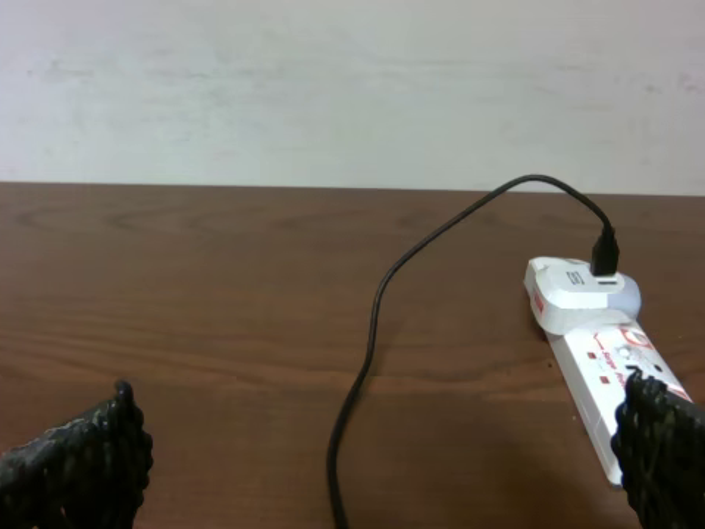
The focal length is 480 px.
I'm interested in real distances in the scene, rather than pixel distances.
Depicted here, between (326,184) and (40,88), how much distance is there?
1.188 ft

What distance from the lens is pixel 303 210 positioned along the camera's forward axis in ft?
1.855

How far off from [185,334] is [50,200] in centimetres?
36.3

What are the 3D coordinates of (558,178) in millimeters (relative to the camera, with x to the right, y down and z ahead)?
(262, -109, 592)

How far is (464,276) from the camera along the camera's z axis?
435 millimetres

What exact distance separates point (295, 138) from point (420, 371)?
1.197 ft

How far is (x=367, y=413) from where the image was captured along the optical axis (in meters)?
0.305

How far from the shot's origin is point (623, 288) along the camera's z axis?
32.0 centimetres

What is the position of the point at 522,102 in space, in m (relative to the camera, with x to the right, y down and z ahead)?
(0.199, -0.190, 0.547)

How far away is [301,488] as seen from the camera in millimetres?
262

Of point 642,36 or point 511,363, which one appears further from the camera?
point 642,36

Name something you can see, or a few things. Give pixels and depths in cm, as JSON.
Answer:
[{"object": "socket", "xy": [613, 360], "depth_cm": 29.2}]

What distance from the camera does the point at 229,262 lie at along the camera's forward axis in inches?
18.55

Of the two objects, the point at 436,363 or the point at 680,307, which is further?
the point at 680,307

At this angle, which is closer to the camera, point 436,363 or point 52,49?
point 436,363

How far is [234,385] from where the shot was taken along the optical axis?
1.084 ft

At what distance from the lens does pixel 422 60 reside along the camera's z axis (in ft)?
1.748

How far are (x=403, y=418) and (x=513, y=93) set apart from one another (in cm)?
41.2
